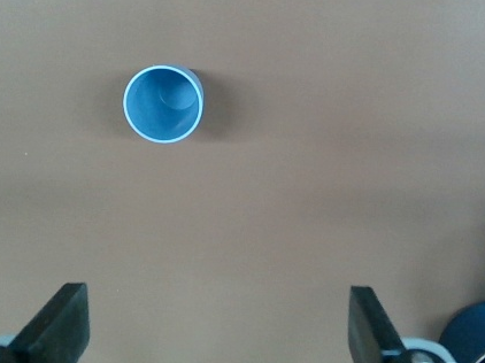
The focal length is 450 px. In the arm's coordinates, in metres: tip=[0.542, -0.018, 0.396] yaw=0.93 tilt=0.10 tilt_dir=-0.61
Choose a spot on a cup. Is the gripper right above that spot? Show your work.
Cup: pixel (163, 98)
Going straight down, the gripper lands at: (239, 115)
Error right in the image ≈ -0.091 m
Error up in the image ≈ 0.023 m
Image right, in the arm's axes = (cos(yaw), sin(yaw)) = (cos(0.93), sin(0.93)) = (0.598, 0.802)
Image up, in the arm's axes = (-sin(yaw), cos(yaw)) = (-0.802, 0.598)
Move = error right * image right + error up * image up = -0.091 * (0.598, 0.802) + 0.023 * (-0.802, 0.598) = (-0.073, -0.059) m
Target = tip + move = (0.542, -0.018) + (-0.073, -0.059) = (0.469, -0.077) m
Length of the move = sqrt((-0.073)^2 + (-0.059)^2) = 0.094 m
Lined up (within 0.02 m)? 0.094 >= 0.02, so no
